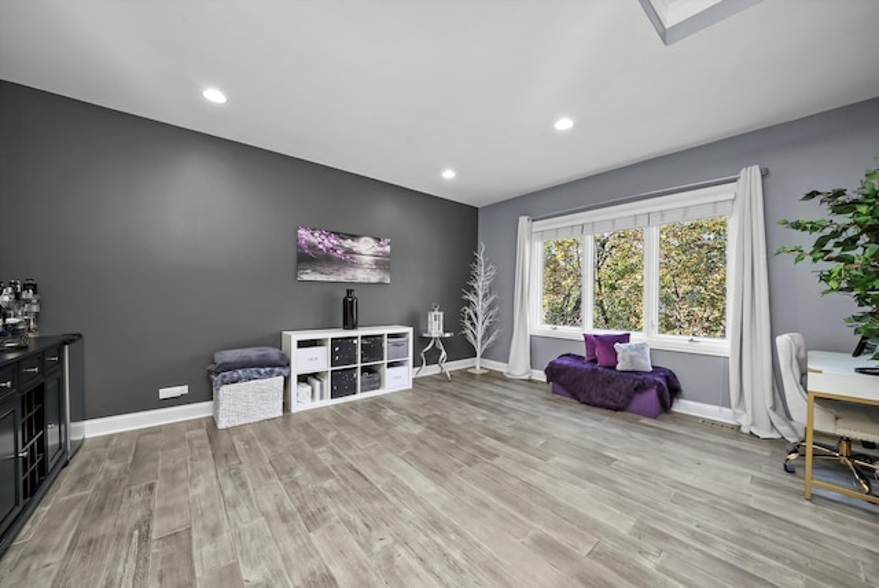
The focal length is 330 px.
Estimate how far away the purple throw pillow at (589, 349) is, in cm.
395.3
